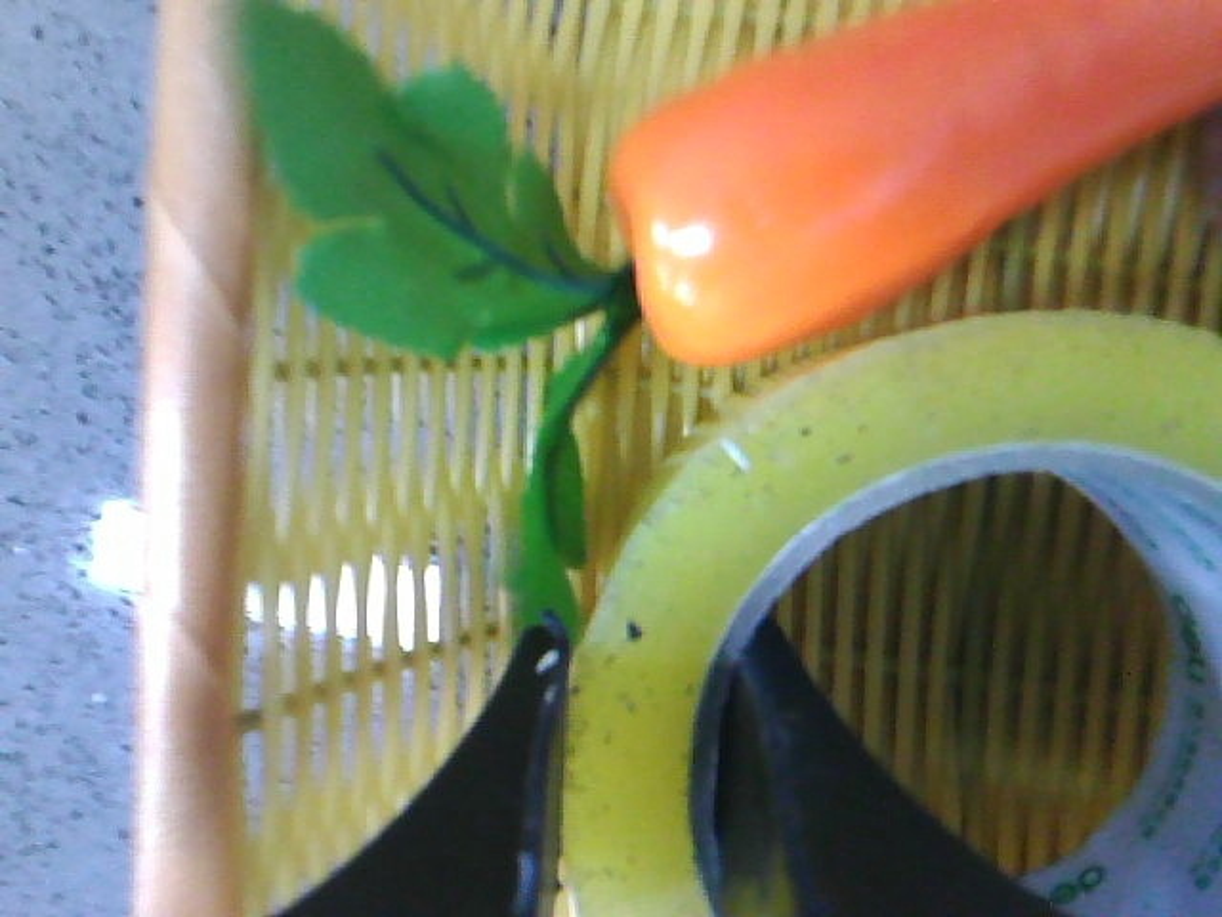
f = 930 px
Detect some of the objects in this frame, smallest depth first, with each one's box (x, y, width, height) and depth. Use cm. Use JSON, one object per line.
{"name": "orange toy carrot", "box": [609, 0, 613, 363], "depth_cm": 13.4}
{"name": "yellow woven basket", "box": [136, 0, 1086, 917], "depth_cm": 14.1}

